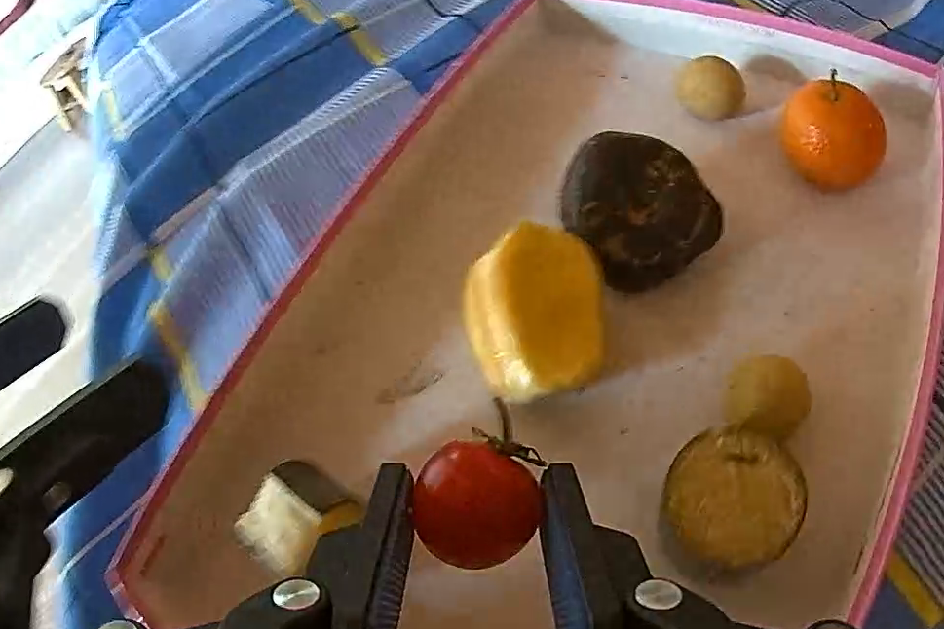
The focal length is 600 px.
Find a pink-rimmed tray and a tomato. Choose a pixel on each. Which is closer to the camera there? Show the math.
Pink-rimmed tray: pixel (934, 263), depth: about 13.9 cm
Tomato: pixel (476, 502), depth: about 10.9 cm
Compare the depths: 10.9 < 13.9
Answer: tomato
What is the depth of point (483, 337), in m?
0.165
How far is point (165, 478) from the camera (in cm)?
16.5
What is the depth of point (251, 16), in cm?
39.9
